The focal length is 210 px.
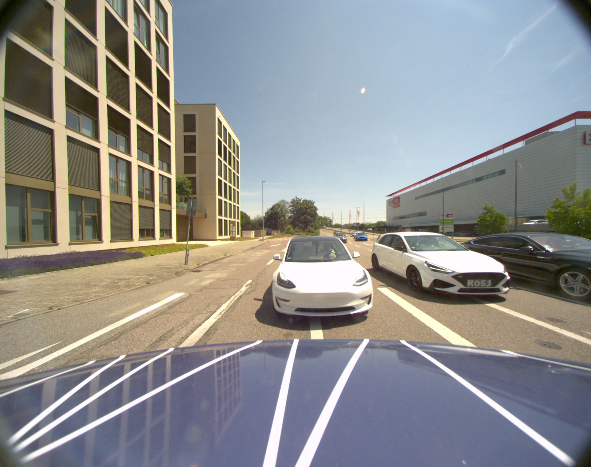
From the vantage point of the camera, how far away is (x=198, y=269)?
1051 cm

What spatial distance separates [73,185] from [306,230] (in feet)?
208

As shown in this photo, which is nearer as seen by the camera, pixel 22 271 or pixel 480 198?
pixel 22 271

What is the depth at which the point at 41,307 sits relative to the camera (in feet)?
17.0

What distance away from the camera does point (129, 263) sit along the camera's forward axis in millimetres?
11586

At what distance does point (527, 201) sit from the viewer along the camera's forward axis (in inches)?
2416

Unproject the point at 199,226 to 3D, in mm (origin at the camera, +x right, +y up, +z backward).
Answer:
(-16558, 1640, -35260)

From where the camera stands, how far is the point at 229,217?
40845mm

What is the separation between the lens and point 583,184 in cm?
5038

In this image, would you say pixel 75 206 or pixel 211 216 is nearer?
pixel 75 206

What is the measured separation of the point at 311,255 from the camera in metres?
6.65

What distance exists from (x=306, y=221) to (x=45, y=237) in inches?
2625

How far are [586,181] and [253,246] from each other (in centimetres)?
8102

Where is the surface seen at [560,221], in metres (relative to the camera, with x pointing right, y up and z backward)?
(33.02, 1.79, -25.95)

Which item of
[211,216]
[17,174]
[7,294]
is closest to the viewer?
[7,294]

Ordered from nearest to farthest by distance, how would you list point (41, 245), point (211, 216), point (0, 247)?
point (0, 247), point (41, 245), point (211, 216)

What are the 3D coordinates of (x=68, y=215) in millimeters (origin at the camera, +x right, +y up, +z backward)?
(-13805, 1237, -12570)

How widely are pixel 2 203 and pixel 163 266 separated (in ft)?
25.0

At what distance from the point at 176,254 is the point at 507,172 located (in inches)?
3769

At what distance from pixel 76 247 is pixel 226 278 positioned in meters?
12.0

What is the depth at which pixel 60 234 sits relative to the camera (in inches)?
476

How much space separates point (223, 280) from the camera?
25.9 feet

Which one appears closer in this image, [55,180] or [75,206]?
[55,180]
